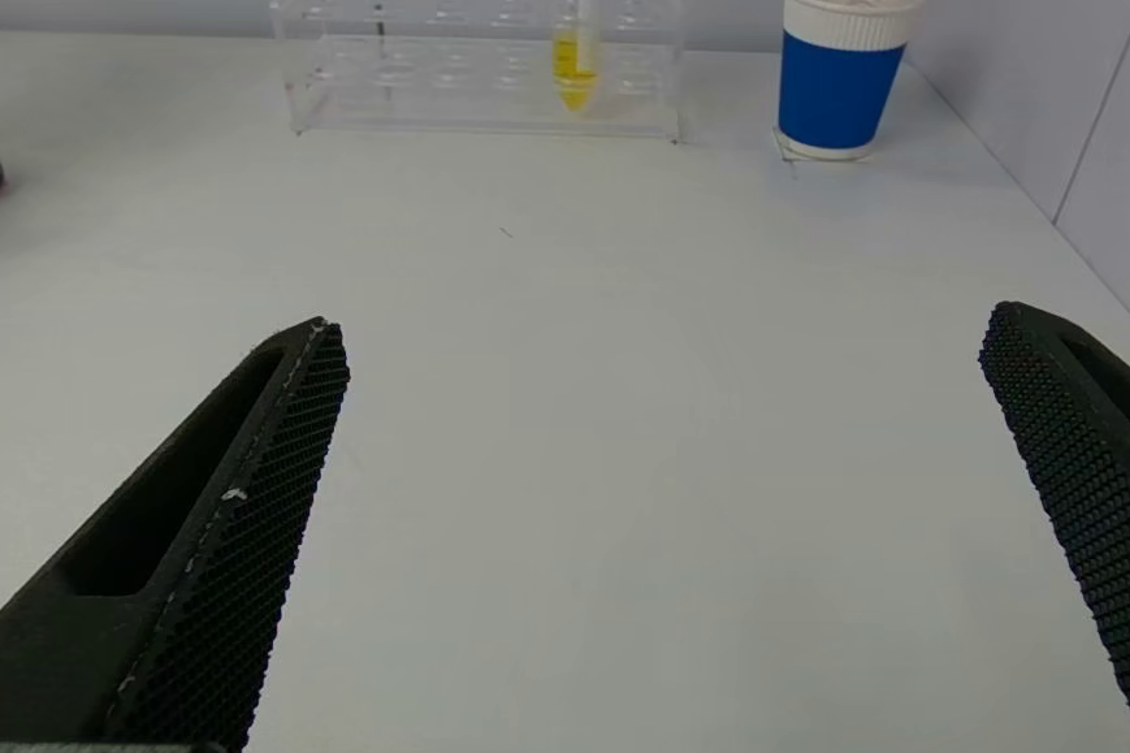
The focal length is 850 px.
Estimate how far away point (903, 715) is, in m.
0.230
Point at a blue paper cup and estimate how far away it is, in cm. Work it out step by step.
Position in the image: (844, 38)
Opposite edges: (782, 62), (896, 68)
Span in the image = √((896 − 782)² + (68 − 62)²) = 114 px
Physical span ≈ 6.3 cm
Depth = focal length × physical span ÷ span in the image = 850 × 6.3 ÷ 114 = 47.0 cm
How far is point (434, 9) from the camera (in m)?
0.656
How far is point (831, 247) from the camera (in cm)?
42.7
